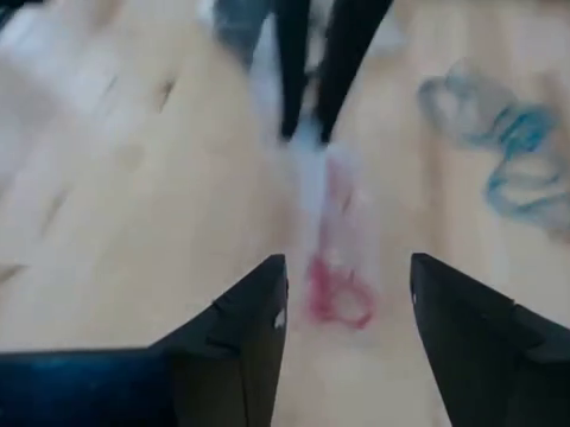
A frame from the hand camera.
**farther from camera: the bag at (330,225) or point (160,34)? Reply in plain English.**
Point (160,34) sits farther back.

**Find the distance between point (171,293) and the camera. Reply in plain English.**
Around 25.4 centimeters.

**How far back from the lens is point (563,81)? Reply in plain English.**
It's 33.5 centimeters away.

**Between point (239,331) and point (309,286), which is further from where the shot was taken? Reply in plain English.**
Point (309,286) is the more distant one.

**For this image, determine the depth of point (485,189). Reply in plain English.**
28.2 centimeters.

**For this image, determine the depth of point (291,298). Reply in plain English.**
24.8 centimeters.

